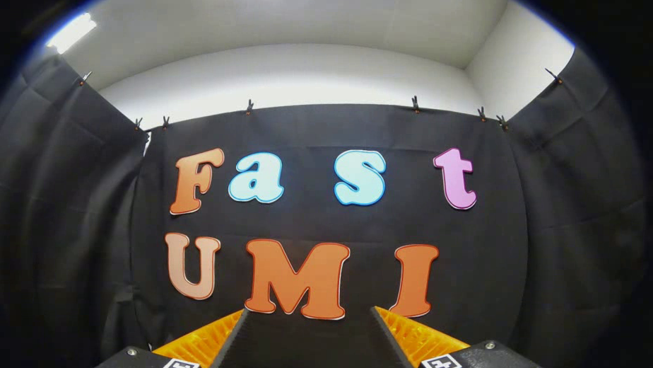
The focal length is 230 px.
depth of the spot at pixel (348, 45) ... 71 in
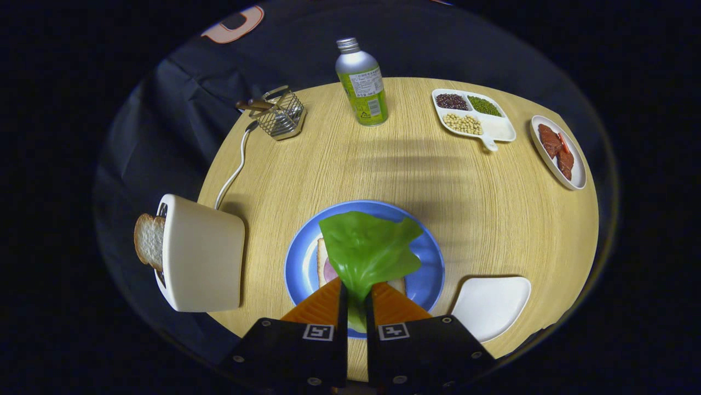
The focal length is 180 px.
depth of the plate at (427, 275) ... 7 in
